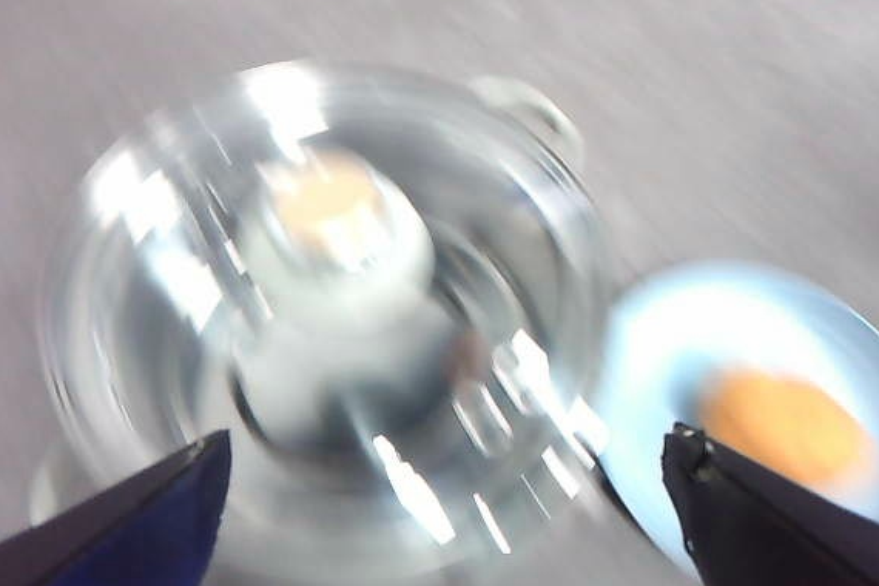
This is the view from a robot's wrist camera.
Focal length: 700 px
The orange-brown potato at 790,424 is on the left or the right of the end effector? right
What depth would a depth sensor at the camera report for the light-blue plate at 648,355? about 17.0 inches
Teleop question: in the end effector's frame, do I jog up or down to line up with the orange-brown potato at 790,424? down
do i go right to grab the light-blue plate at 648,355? yes
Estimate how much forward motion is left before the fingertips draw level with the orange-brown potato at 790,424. about 8.3 inches
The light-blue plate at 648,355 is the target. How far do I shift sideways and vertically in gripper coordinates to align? 4.8 inches to the right and 4.2 inches down
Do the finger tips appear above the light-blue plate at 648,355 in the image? no
